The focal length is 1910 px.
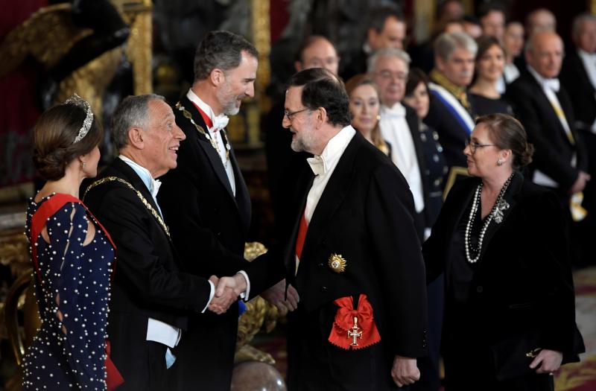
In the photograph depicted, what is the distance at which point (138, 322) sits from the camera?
6.67 metres

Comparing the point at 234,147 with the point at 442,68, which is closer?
the point at 442,68

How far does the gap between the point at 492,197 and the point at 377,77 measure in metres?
3.44

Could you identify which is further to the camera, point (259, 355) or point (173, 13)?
point (173, 13)

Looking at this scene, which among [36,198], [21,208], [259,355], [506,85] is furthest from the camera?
[506,85]

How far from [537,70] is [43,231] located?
8.42 meters

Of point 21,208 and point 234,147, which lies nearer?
point 21,208

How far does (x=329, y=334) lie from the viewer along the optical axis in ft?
21.7

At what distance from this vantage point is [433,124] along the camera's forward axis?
1138cm

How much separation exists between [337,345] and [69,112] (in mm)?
1255

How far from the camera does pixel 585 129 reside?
15828mm

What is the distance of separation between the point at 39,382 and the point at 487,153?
84.8 inches

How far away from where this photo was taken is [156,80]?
15352mm

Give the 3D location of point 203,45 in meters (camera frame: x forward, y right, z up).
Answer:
(7.88, -0.39, 0.62)

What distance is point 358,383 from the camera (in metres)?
6.59

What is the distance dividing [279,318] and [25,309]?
96.1 inches

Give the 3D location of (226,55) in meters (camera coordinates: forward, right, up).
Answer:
(7.78, -0.29, 0.57)

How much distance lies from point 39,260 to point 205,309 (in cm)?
107

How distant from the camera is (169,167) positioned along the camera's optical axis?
273 inches

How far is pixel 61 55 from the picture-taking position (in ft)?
39.6

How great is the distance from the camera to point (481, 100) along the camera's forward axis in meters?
12.2

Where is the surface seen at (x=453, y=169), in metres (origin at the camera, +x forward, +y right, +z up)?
(11.34, 0.92, 0.15)

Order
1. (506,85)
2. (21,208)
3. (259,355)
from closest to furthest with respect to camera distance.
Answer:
1. (259,355)
2. (21,208)
3. (506,85)
